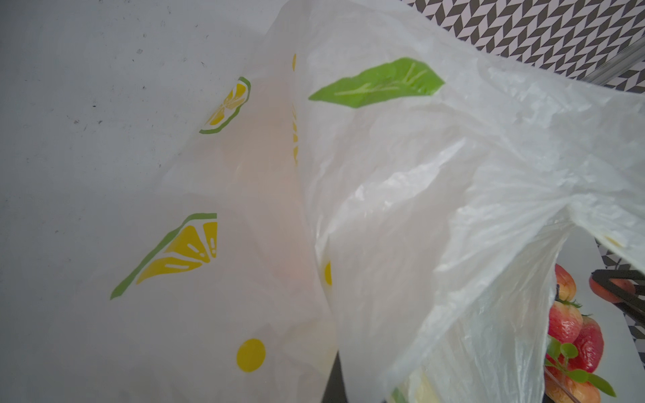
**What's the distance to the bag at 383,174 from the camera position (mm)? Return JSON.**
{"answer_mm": 67}

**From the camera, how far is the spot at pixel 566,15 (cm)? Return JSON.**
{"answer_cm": 47.0}

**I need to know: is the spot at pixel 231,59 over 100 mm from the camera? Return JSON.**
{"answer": true}

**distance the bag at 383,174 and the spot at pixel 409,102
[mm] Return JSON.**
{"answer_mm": 34}

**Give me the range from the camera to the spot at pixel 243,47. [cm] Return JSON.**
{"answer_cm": 30.5}

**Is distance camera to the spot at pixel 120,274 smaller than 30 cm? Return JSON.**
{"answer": true}

